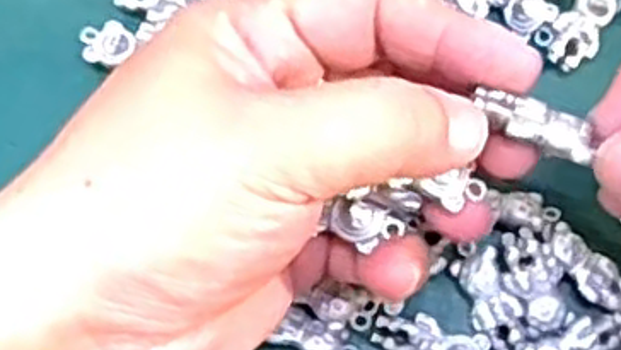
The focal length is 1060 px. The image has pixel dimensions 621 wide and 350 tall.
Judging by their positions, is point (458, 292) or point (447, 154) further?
point (458, 292)

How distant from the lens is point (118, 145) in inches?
8.13

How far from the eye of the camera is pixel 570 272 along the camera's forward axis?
0.28 meters

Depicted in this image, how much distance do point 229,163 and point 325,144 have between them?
0.063 ft

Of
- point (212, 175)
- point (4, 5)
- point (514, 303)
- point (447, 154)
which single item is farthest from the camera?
point (4, 5)

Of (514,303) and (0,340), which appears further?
(514,303)

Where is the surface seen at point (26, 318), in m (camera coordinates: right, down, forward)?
(-0.054, 0.027, 0.205)

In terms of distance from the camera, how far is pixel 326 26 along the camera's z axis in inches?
9.24

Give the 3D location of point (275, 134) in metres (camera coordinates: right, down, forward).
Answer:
(-0.007, -0.008, 0.202)

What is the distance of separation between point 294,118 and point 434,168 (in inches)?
1.39

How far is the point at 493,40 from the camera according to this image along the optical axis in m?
0.23

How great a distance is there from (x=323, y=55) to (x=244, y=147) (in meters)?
0.04

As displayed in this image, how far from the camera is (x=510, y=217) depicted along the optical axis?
11.01 inches

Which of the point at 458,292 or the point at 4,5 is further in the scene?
the point at 4,5

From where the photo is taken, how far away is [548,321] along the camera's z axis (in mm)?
276

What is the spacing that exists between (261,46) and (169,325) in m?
0.06

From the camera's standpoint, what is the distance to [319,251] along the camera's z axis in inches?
9.99

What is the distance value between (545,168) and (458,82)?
0.06m

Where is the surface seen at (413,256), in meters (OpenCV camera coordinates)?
(0.023, 0.018, 0.230)

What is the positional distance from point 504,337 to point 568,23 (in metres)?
0.09

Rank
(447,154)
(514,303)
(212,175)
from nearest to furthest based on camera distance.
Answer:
1. (212,175)
2. (447,154)
3. (514,303)

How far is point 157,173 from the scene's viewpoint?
0.20 metres

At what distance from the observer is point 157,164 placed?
0.20 meters
